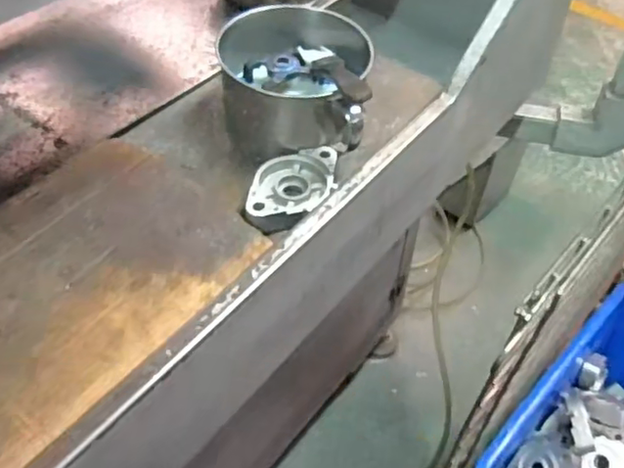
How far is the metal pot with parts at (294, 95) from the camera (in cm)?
54.6
